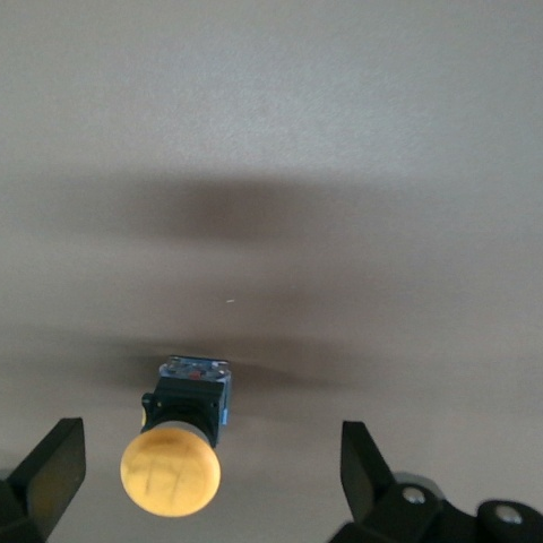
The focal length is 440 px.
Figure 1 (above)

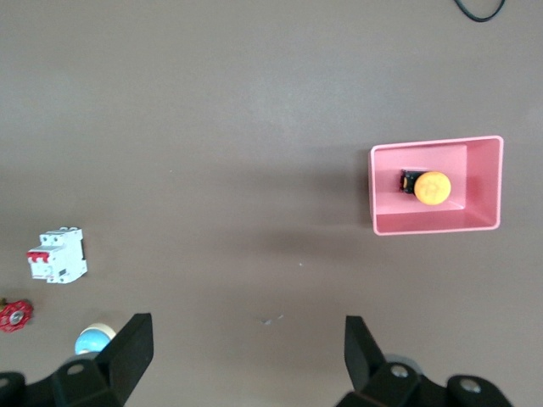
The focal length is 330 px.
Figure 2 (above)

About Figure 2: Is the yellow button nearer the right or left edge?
right
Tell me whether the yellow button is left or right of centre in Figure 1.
left
